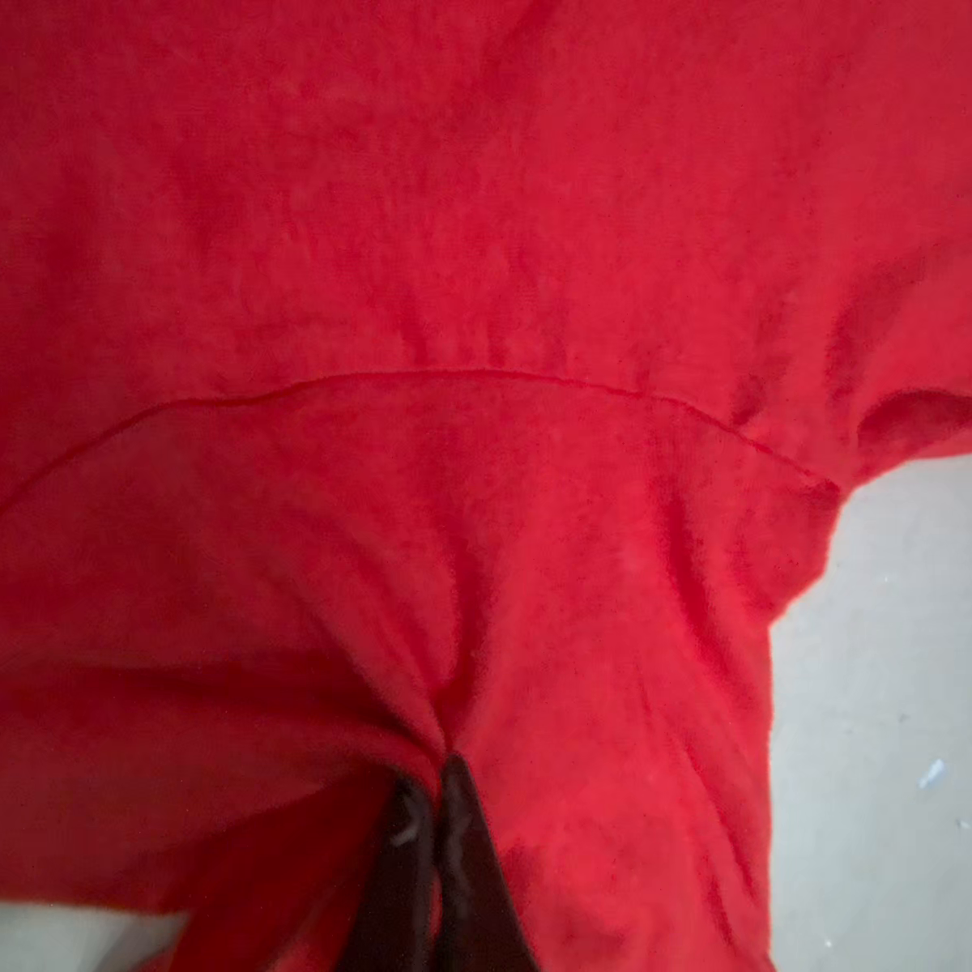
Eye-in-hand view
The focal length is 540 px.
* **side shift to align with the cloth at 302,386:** 2.0cm left.
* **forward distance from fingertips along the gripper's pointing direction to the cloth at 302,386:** 2.4cm.
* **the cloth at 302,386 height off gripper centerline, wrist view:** 5.9cm up.
